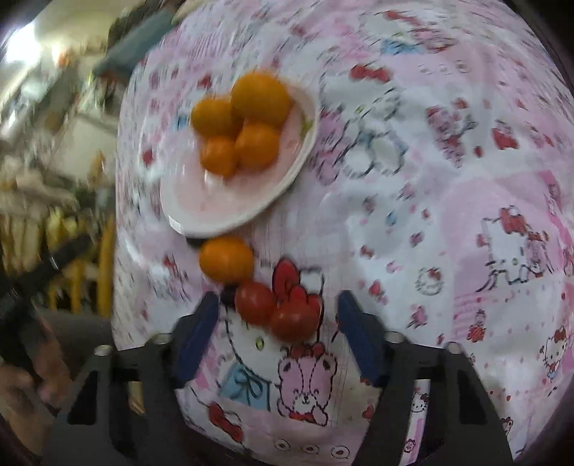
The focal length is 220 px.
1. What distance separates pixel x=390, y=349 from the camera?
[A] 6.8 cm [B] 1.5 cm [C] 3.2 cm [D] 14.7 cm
A
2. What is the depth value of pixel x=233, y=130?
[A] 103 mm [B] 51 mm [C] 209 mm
C
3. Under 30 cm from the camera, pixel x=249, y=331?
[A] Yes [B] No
A
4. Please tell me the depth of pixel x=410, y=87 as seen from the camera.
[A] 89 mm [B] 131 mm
B
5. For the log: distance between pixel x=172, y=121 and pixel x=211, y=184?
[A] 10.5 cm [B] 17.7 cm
B
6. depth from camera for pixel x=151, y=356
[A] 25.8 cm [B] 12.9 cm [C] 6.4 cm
C
